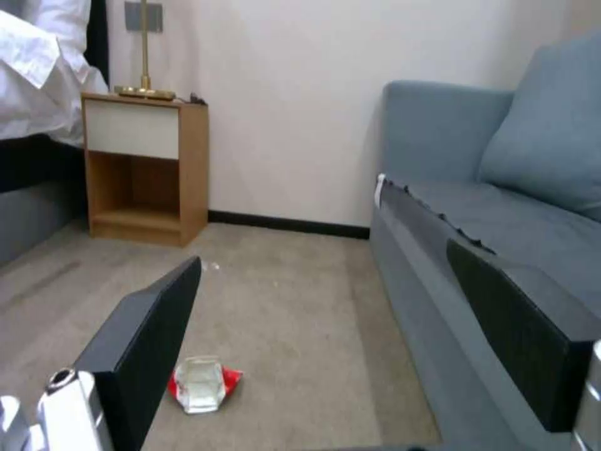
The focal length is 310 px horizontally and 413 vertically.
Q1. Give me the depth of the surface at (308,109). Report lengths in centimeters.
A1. About 145.8 centimeters

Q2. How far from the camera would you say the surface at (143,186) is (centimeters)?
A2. About 153.3 centimeters

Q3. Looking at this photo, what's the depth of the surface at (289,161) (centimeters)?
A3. About 150.9 centimeters

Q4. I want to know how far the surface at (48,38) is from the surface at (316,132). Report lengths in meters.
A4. About 1.009 meters

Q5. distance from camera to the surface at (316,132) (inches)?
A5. About 58.1 inches

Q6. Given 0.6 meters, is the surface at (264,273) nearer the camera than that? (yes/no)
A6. No

